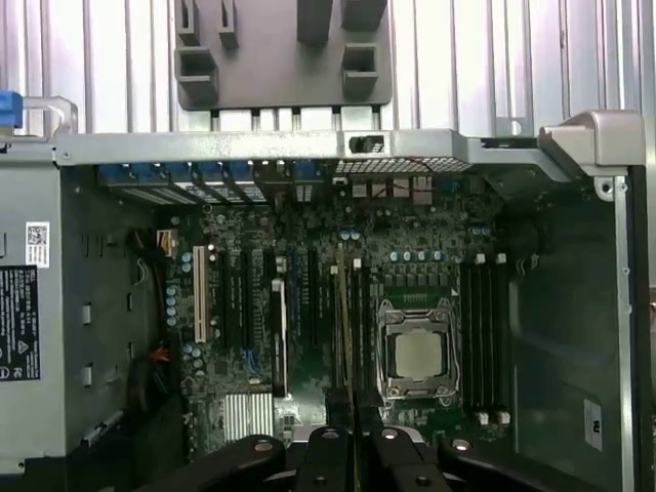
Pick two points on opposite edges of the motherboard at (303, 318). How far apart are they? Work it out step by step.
Real span ≈ 30.5 cm
Edge pixels: (168, 328), (493, 305)
Span in pixels = √((493 − 168)² + (328 − 305)²) = 326 px
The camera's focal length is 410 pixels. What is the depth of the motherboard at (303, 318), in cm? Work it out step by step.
Depth = focal length × real span ÷ span in pixels = 410 × 30.5 ÷ 326 = 38.4 cm
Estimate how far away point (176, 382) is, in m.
0.35
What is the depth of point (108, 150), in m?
0.22
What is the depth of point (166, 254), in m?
0.35
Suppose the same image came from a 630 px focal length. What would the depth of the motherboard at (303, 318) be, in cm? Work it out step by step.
Depth = focal length × real span ÷ span in pixels = 630 × 30.5 ÷ 326 = 58.9 cm
